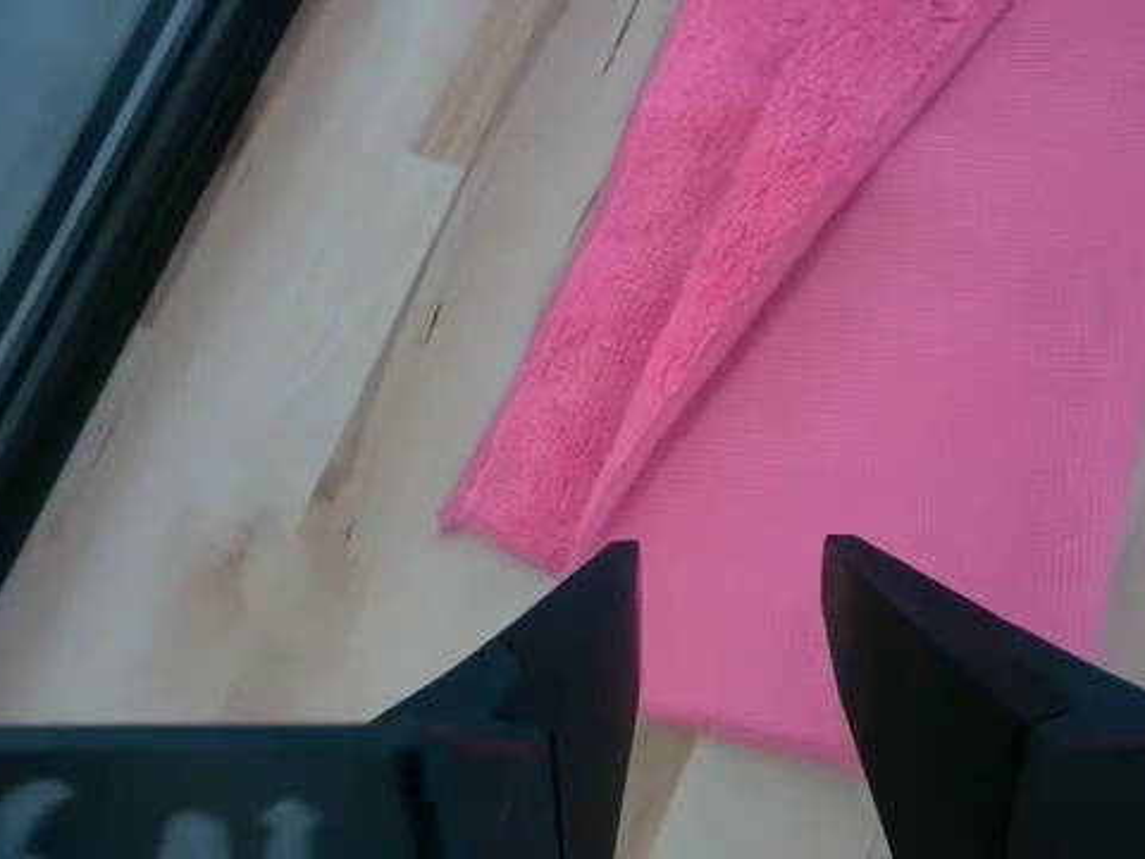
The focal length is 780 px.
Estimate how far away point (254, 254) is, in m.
0.255
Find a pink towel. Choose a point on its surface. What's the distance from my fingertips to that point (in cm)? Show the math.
Where the fingertips would meet: at (728, 572), depth ≈ 11.0 cm
Pink towel: at (895, 402), depth ≈ 19.5 cm
Forward = object depth − fingertip depth = 19.5 − 11.0 = 8.5 cm
Right of the fingertips ≈ 5.0 cm
Down from the fingertips ≈ -2.8 cm
Total distance = √(forward² + right² + down²) = √(8.5² + 5.0² + (-2.8)²) = 10.3 cm
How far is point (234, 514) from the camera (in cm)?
23.4
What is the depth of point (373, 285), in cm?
24.1
